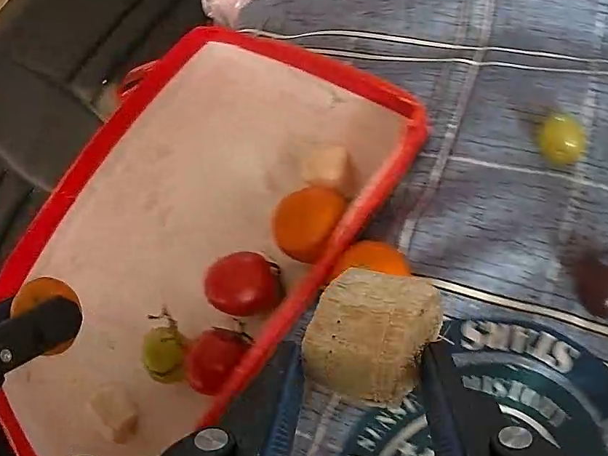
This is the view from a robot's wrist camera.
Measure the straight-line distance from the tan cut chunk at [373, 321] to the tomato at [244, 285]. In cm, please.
10.8 cm
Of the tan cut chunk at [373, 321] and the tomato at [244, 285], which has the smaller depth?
the tan cut chunk
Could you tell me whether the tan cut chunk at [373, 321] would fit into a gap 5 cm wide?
yes
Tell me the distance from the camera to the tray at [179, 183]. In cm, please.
26.7 cm
